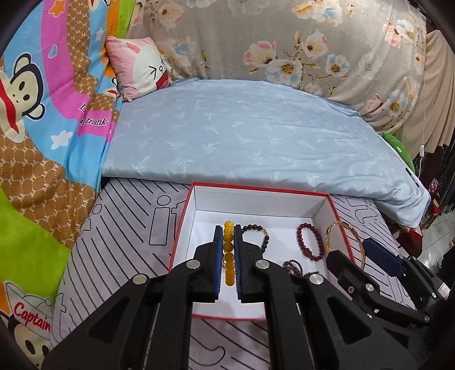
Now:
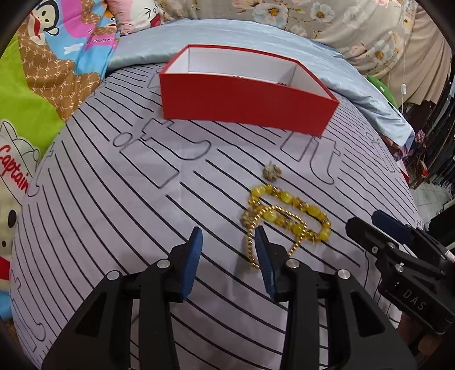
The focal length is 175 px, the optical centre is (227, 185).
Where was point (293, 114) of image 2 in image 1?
hidden
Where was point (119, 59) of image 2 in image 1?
[112, 169]
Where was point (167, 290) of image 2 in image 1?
on the gripper
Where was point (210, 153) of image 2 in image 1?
[223, 358]
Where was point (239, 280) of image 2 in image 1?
out of view
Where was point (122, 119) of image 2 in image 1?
hidden
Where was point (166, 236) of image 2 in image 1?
out of view
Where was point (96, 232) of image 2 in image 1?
out of view
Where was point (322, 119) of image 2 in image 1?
hidden
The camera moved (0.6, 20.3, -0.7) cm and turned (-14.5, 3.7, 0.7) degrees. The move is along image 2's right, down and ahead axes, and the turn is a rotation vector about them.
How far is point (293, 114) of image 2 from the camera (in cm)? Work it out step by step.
Same point in image 1: hidden, so can't triangulate
Depth ~ 20.0 cm
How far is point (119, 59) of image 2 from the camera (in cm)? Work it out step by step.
Same point in image 1: (112, 169)
Lens distortion: too large to triangulate
Depth ~ 28.2 cm
